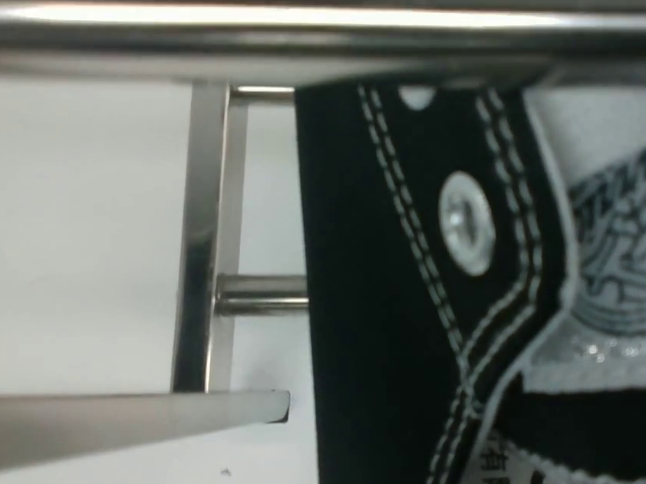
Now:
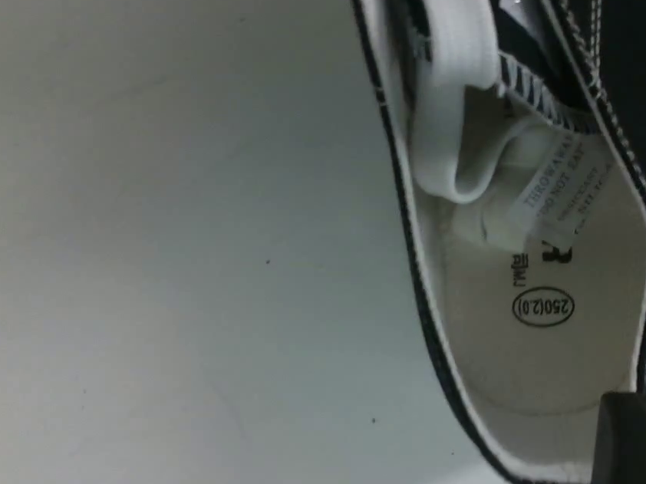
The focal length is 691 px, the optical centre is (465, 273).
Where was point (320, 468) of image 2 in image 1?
out of view
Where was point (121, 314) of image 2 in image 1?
out of view
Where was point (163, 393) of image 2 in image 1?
out of view
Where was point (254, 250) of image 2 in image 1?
out of view
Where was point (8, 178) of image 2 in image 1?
out of view
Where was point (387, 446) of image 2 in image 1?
out of view
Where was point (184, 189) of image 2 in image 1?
out of view
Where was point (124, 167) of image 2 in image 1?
out of view
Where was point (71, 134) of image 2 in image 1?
out of view
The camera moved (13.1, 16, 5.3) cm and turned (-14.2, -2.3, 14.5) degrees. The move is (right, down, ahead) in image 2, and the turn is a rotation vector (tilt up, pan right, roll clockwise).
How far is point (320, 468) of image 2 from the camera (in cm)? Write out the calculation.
Same point in image 1: out of view, so can't triangulate
Estimated depth ≈ 22.1 cm
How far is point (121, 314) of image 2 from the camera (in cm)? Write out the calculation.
Same point in image 1: out of view, so can't triangulate
Estimated depth ≈ 22.1 cm
